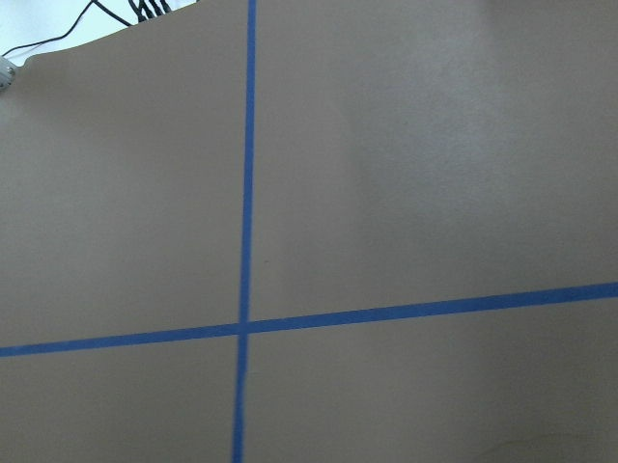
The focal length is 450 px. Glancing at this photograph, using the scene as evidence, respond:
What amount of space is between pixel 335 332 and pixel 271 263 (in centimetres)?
8.5

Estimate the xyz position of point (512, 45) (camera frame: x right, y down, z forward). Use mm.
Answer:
(180, -163, 394)

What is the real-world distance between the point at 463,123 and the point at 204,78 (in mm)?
284

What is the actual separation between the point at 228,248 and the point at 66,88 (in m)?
0.337

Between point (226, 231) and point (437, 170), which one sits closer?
point (437, 170)

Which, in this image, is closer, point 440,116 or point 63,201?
point 440,116

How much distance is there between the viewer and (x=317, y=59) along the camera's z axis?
45.5 cm

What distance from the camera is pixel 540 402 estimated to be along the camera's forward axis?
11.95 inches

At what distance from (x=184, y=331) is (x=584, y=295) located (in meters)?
0.324

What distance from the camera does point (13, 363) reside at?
0.451m

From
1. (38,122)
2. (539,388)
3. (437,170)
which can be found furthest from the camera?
(38,122)

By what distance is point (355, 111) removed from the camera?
42.2cm

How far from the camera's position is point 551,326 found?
1.036 ft

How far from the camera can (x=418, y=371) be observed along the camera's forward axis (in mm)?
333

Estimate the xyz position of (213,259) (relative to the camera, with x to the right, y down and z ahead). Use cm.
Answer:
(-9.0, 2.8, 41.8)

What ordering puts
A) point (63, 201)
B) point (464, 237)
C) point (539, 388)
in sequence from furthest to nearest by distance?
point (63, 201), point (464, 237), point (539, 388)

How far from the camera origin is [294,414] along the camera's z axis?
0.351 m

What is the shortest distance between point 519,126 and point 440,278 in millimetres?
144

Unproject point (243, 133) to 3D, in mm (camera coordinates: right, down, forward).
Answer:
(-67, -98, 454)

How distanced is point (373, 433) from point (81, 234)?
14.09 inches

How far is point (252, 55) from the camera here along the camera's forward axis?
0.484 m

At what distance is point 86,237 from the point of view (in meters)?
0.474
